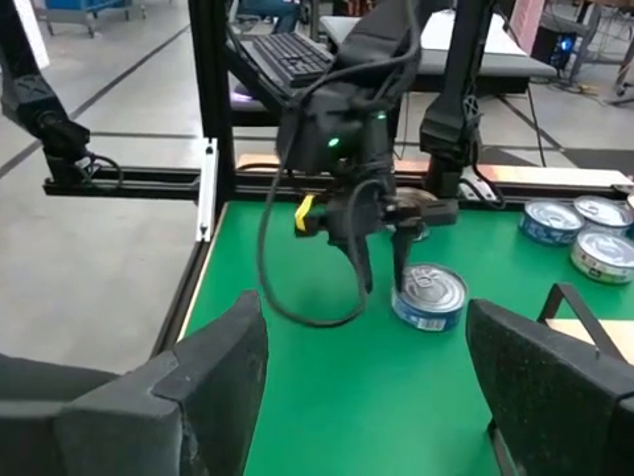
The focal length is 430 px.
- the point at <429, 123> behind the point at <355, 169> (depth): 20.7 cm.
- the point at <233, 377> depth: 8.0 cm.
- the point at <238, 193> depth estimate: 68.9 cm.
